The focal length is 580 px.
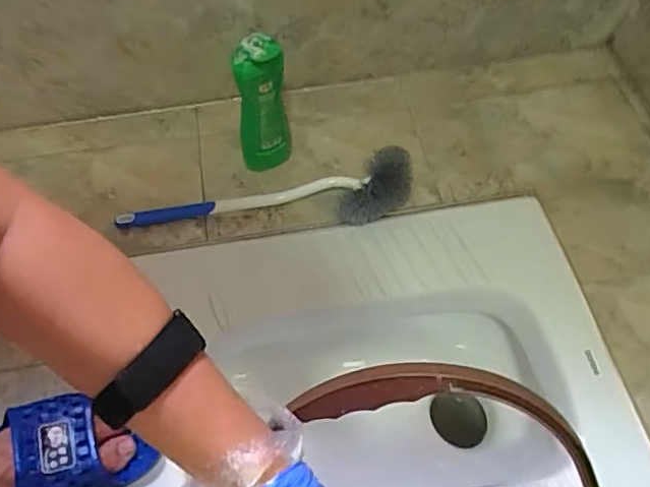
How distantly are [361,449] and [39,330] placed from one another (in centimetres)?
55.4

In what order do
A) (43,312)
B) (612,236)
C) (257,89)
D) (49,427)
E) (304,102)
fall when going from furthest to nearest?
(304,102) > (612,236) > (257,89) > (49,427) > (43,312)

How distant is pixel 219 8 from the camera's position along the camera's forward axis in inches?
27.31

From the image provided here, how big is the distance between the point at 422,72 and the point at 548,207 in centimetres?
26.9

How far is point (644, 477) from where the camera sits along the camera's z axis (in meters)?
0.597

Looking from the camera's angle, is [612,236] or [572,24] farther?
[572,24]

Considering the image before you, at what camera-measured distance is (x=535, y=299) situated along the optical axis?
0.667 metres

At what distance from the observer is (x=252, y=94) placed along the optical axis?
0.649 m

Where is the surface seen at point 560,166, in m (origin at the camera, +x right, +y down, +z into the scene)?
(0.309, -0.104, 0.780)

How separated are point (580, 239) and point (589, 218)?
0.041 metres

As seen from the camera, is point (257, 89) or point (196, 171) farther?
point (196, 171)

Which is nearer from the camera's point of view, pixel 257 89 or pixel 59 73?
pixel 257 89

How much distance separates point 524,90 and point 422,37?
0.576 feet

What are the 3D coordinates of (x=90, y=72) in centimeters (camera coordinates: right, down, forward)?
(-32.0, -23.2, 74.4)

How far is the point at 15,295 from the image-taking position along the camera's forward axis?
270 mm

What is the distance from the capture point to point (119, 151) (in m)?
0.795

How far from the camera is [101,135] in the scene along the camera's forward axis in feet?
2.650

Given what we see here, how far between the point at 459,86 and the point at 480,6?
0.116 metres

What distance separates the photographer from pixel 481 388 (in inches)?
14.27

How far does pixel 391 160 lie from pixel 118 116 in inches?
16.10

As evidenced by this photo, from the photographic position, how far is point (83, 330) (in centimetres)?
28.2

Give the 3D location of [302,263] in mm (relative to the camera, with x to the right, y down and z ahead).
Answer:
(-29, 24, 719)

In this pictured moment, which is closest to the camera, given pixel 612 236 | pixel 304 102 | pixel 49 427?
pixel 49 427
